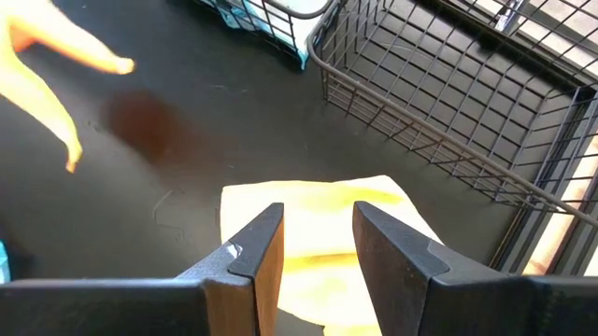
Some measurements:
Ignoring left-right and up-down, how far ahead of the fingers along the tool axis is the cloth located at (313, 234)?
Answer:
around 17.4 cm
